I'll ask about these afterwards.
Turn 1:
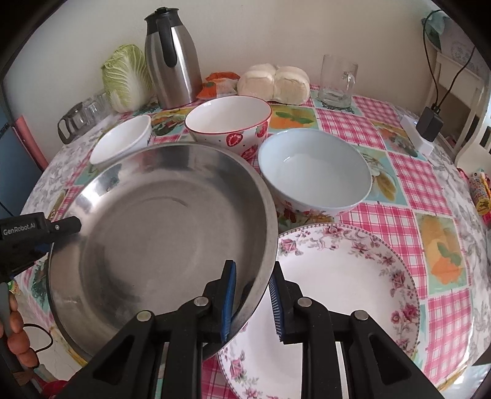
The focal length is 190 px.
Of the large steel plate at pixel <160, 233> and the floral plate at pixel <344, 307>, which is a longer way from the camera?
the large steel plate
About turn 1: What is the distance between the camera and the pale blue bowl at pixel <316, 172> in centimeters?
roughly 19.3 centimetres
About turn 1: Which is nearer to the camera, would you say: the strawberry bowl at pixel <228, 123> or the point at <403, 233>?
the point at <403, 233>
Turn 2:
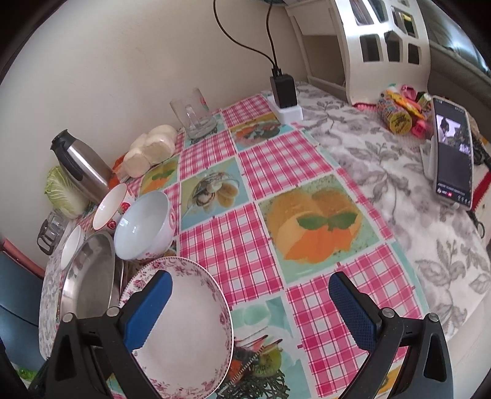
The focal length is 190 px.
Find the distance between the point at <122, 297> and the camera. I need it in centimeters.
roughly 19.9 centimetres
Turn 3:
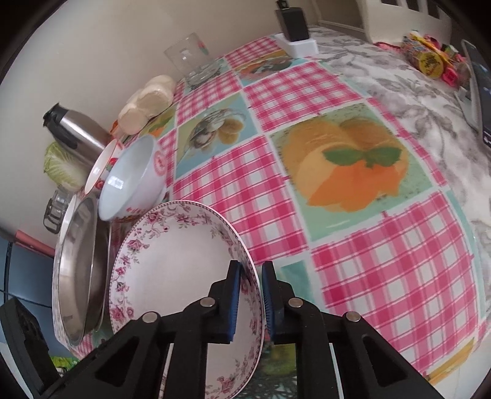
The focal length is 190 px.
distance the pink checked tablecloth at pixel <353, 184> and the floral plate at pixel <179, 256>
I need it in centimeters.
roughly 15.5 centimetres
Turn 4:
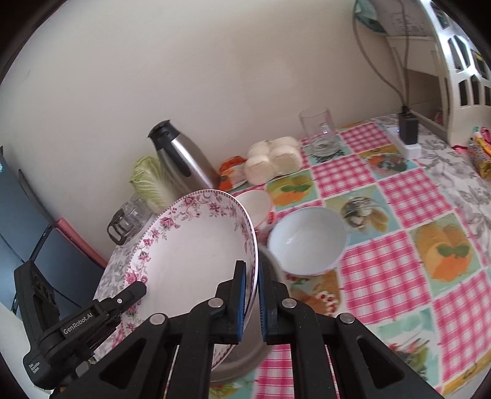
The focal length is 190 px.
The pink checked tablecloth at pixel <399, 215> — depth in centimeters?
roughly 24.0 centimetres
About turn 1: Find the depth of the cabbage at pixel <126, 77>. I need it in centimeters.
roughly 30.2 centimetres
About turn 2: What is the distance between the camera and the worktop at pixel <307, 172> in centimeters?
roughly 25.4 centimetres
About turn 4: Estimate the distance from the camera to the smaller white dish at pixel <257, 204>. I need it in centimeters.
roughly 35.9 centimetres
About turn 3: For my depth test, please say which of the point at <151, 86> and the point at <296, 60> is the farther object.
the point at <151, 86>
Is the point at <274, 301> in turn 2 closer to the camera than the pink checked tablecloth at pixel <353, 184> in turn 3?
nope
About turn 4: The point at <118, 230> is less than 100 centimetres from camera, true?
yep
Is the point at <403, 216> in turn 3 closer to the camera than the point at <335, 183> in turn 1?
yep
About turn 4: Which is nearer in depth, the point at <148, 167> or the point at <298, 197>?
the point at <298, 197>
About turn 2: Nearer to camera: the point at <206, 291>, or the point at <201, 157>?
the point at <206, 291>
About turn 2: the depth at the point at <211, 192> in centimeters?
roughly 29.4 centimetres
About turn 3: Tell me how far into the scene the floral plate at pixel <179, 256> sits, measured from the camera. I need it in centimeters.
roughly 15.7 centimetres
